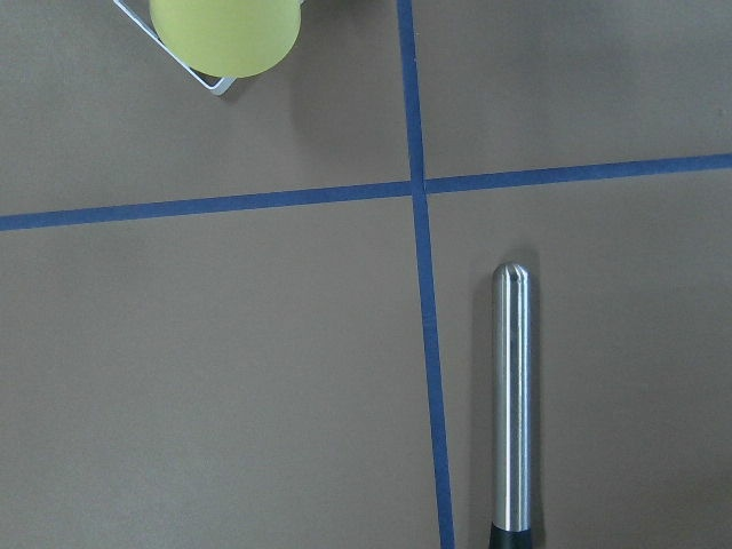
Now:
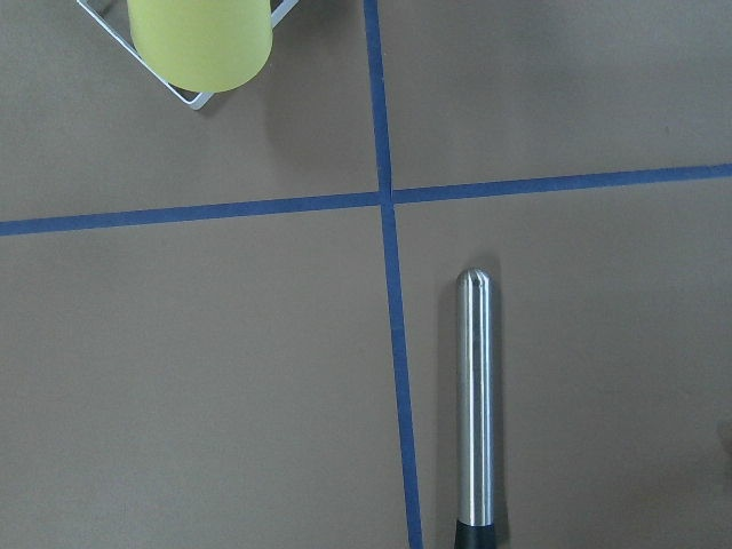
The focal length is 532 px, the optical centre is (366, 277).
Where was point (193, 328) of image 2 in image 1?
[218, 325]
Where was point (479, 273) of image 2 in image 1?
[518, 268]
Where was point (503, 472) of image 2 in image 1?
[540, 475]
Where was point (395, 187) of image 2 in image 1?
[428, 176]
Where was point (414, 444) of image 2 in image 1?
[447, 445]
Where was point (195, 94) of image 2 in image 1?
[217, 79]
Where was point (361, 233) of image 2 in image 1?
[392, 225]
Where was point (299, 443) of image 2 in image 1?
[327, 443]
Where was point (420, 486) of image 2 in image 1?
[452, 489]
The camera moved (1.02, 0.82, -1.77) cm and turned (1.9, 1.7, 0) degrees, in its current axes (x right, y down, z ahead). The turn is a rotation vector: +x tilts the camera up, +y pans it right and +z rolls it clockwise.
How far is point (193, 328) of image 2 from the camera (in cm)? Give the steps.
In image 1: (218, 325)
Lens distortion: small
Corrected for the turn = (218, 325) rotated by (-1.9, -1.7, 0) degrees = (200, 343)
Parallax in y = 343 - 328 = 15 px
Pixels from centre = 343 - 277 = 66 px
Depth = (focal length · move down - pixels from centre · move ahead) / parallax = (532 · 0.82 - 66 · (-1.77)) / 15 = (436.24 - (-116.82)) / 15 = 553.06 / 15 = 36.9 cm
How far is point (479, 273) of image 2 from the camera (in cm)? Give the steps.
In image 1: (518, 268)
Lens distortion: small
Corrected for the turn = (518, 268) rotated by (-1.9, -1.7, 0) degrees = (501, 286)
Parallax in x = 501 - 479 = 22 px
Pixels from centre = 501 - 366 = 135 px
Depth = (focal length · move right - pixels from centre · move ahead) / parallax = (532 · 1.02 - 135 · (-1.77)) / 22 = (542.64 - (-238.95)) / 22 = 781.59 / 22 = 35.5 cm
